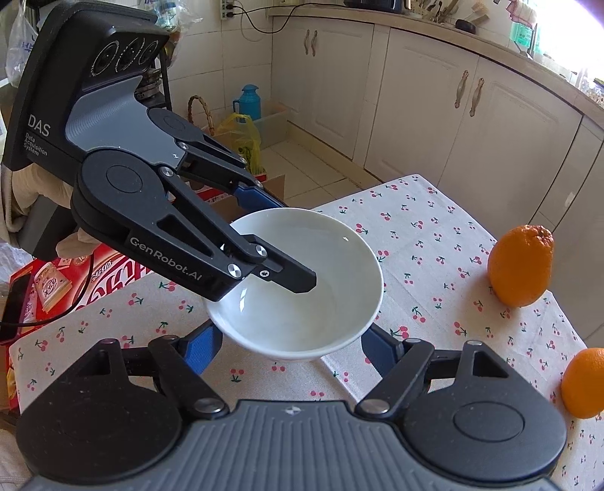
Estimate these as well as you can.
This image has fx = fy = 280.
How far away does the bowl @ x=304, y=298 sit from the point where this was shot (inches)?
That's 6.9 in.
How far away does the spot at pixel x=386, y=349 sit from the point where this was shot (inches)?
That's 4.3 in.
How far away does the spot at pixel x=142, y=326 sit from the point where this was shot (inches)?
That's 8.5 in.
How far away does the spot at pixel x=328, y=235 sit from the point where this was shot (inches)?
That's 7.0 in.
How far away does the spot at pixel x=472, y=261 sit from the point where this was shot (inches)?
That's 11.3 in.
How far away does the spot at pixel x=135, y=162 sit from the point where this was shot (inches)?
That's 4.4 in.
